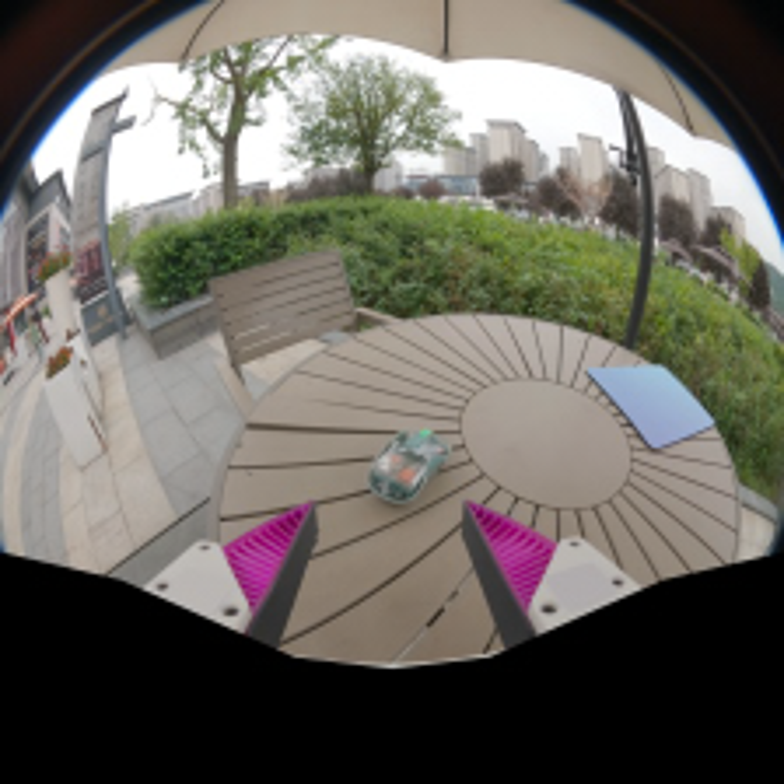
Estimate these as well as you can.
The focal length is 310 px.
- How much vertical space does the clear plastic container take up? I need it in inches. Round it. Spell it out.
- One inch.
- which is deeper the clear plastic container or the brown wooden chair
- The brown wooden chair.
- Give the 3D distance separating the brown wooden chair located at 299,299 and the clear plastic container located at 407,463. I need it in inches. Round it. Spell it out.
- Thirty-three inches.
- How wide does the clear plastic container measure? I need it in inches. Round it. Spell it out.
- Two inches.
